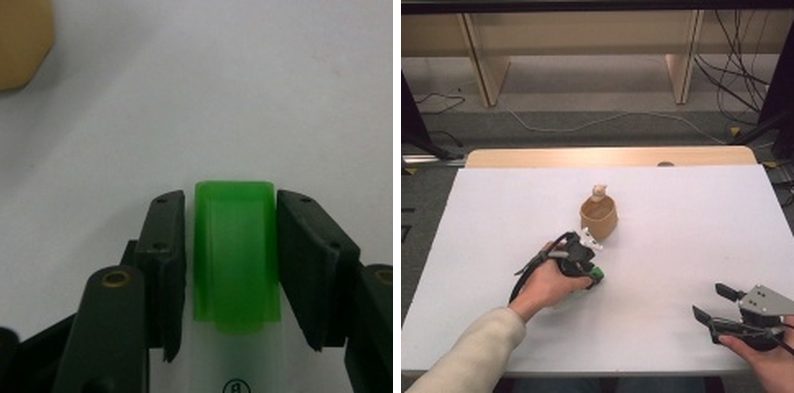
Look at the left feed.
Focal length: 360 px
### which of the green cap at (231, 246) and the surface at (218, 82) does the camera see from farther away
surface at (218, 82)

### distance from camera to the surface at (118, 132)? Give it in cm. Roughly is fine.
12

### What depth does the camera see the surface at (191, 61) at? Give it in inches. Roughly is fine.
5

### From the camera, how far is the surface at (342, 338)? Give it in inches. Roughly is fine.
3

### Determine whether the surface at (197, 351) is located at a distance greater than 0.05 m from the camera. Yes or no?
yes

